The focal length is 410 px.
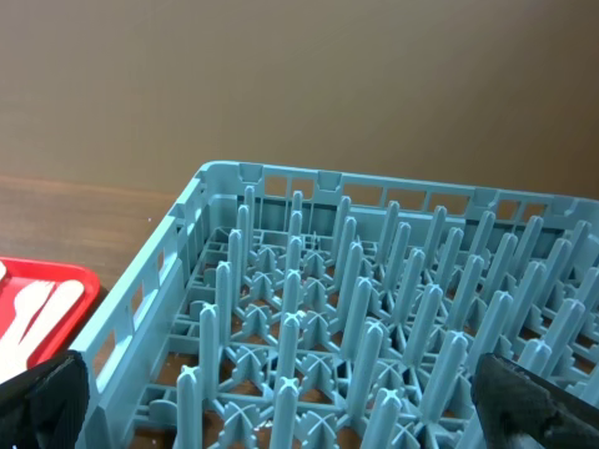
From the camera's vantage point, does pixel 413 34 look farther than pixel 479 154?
No

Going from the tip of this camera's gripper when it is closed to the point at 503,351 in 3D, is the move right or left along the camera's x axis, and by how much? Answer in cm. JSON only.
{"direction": "right", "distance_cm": 18.4}

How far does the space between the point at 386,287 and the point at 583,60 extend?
0.401m

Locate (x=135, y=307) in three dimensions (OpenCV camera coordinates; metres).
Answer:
(-0.121, 0.061, 0.291)

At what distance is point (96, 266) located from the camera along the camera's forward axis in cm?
43.2

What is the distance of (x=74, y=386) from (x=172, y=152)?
54.8 cm

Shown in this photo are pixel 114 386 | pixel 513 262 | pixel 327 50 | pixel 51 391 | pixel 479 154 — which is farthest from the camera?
pixel 479 154

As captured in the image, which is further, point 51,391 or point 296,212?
point 296,212

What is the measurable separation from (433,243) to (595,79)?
0.322 meters

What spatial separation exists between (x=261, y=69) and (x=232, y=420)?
0.440 m

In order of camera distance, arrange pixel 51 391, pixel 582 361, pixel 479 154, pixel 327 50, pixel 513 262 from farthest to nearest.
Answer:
1. pixel 479 154
2. pixel 327 50
3. pixel 513 262
4. pixel 582 361
5. pixel 51 391

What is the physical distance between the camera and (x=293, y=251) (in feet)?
1.376

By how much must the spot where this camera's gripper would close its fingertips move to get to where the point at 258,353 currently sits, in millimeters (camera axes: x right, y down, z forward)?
(-28, 69, 228)

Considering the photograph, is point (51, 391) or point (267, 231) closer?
point (51, 391)

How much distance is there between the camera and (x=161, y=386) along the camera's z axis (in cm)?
29.3

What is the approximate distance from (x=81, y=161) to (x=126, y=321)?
1.479 ft

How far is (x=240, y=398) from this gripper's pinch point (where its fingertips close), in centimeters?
21.5

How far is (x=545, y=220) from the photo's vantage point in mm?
499

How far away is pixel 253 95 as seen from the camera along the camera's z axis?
0.558 m

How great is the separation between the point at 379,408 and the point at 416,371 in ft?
0.379

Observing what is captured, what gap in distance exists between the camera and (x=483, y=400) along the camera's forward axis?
93 mm

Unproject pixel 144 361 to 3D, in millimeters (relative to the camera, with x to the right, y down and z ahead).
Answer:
(-107, 94, 273)

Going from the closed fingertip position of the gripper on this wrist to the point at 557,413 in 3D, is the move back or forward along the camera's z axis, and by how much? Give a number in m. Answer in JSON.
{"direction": "back", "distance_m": 0.025}

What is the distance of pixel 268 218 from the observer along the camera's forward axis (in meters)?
0.498

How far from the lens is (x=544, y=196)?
49.2cm

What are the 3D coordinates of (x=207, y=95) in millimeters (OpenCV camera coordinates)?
(-129, -181, 560)

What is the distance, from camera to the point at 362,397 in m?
0.286
